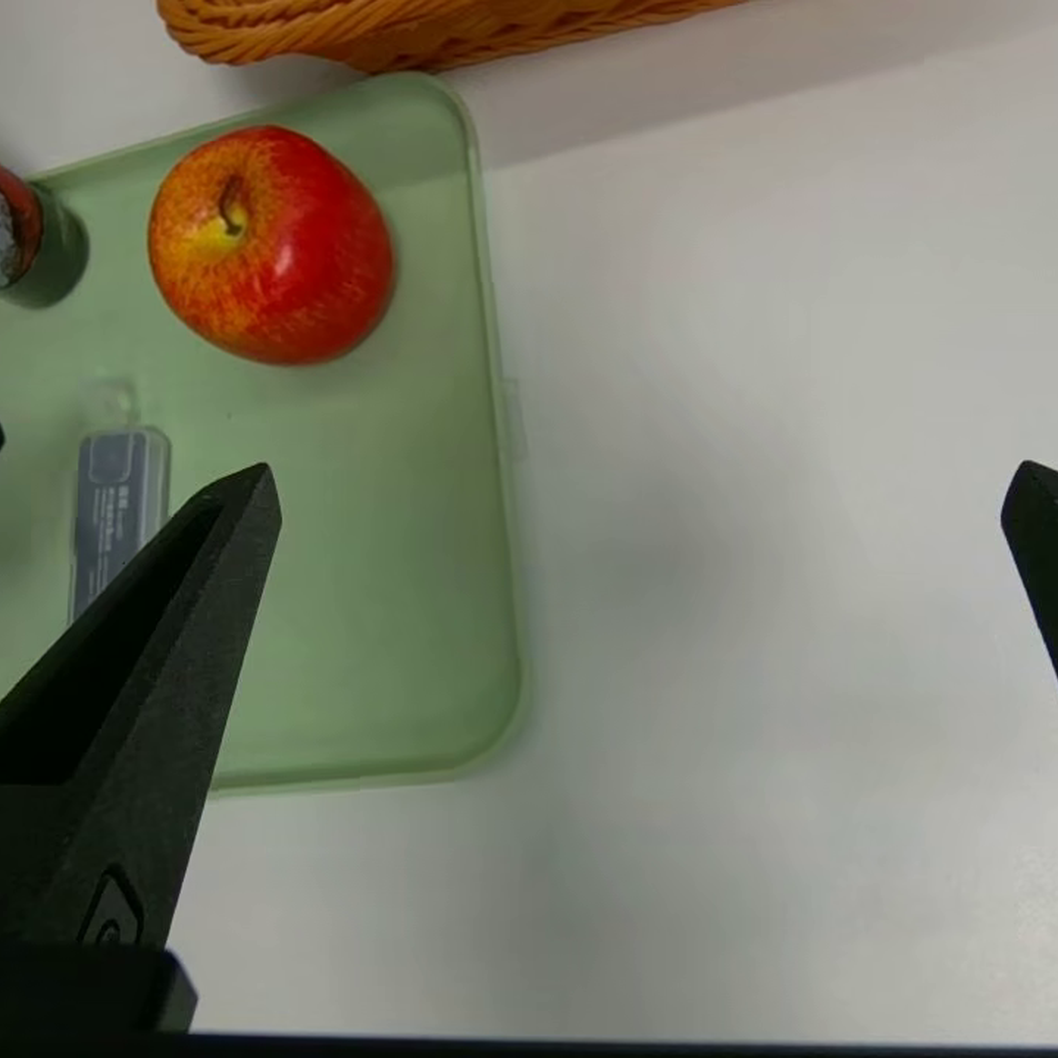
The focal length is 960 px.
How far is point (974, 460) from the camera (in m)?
0.308
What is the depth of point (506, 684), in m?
0.337
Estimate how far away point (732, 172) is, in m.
0.344
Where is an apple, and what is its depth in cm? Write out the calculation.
Pixel: (271, 237)
Opposite edges: (198, 333), (345, 166)
Span in pixels = √((345 - 198)² + (333 - 166)²) = 222 px
Real span ≈ 7.4 cm
Distance = focal length · real span / span in pixels = 960 · 7.4 / 222 = 32.0 cm
